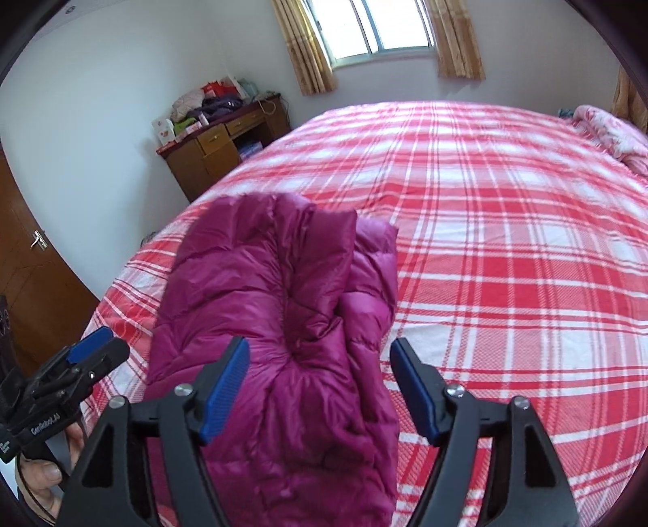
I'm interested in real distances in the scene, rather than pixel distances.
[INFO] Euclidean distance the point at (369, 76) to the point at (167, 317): 1.9m
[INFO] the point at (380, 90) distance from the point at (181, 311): 1.8m
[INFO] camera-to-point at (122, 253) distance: 1.5m
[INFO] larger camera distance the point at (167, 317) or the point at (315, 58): the point at (315, 58)
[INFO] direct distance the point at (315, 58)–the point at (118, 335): 2.0m
